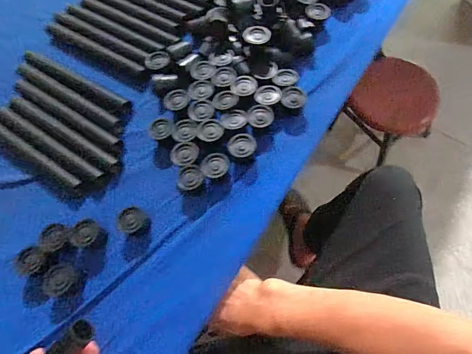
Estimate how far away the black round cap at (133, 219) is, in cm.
44.4
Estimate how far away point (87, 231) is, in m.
0.42
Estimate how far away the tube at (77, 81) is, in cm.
53.8
